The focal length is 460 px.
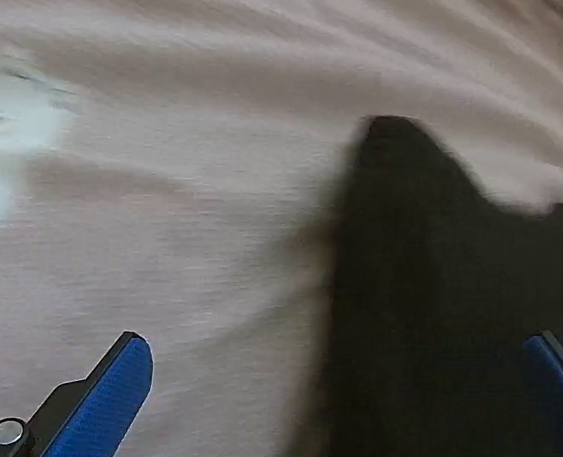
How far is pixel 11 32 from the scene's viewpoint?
0.151 metres

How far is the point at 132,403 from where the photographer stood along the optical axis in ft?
0.334

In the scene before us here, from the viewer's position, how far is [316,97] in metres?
0.198

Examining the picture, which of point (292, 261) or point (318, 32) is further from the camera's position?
point (318, 32)

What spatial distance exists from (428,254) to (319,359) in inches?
2.17

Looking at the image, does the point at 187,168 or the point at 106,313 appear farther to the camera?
the point at 187,168

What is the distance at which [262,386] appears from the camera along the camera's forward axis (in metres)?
0.145

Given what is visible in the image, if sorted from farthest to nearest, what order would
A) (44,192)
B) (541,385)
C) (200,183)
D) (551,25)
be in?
(551,25), (200,183), (44,192), (541,385)

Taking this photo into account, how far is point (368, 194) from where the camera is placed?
0.164 metres

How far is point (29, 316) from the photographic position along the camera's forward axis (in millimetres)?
125

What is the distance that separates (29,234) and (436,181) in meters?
0.152

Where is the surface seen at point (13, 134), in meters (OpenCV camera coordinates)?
(-0.099, -0.033, 0.144)

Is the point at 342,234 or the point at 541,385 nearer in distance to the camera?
the point at 541,385

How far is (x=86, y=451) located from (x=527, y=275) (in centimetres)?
19.2

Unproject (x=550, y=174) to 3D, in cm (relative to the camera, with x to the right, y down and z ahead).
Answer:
(16.1, -3.2, 23.9)

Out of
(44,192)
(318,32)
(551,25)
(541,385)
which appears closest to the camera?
(541,385)

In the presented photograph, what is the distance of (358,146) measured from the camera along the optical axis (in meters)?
0.182

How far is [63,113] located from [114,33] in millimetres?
42

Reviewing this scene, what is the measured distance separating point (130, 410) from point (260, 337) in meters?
0.060

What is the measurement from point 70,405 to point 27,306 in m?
0.060

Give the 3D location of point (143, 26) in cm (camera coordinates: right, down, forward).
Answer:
(-6.1, -8.5, 17.6)

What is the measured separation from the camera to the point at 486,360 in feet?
0.501

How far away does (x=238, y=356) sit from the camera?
146 mm
